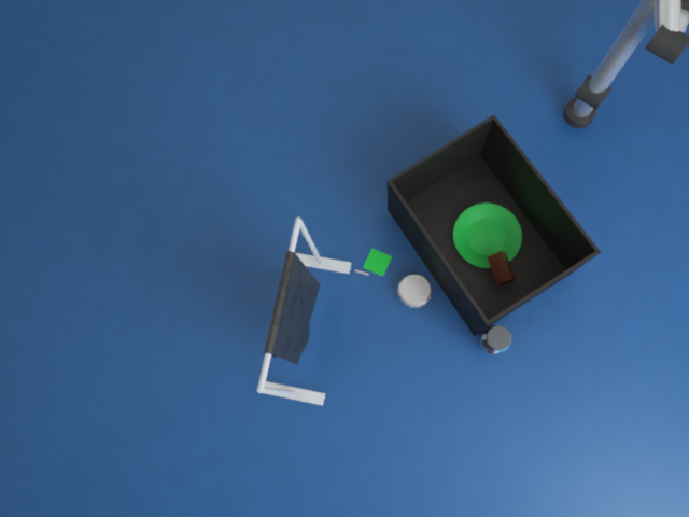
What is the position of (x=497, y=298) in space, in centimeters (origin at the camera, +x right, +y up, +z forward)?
(39.1, -10.3, 151.3)

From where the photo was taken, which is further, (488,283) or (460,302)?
(488,283)

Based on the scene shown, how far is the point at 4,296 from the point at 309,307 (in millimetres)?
871

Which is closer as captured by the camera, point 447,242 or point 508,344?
point 508,344

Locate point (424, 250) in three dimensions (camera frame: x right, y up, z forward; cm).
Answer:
(19.5, 2.0, 144.6)

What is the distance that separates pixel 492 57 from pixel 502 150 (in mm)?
377

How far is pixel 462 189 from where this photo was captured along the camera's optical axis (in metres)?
1.589

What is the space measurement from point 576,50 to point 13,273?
168.3cm

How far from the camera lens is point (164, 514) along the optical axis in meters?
1.456

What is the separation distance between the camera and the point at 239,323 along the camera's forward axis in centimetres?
155.4

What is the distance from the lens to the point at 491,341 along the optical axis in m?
1.391

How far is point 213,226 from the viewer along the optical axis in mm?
1623

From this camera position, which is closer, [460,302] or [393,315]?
[460,302]

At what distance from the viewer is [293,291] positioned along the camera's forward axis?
1.220 metres

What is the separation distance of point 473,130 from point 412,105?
1.042 feet

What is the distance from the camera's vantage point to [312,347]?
1524 mm

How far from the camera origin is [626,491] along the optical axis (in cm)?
138.7
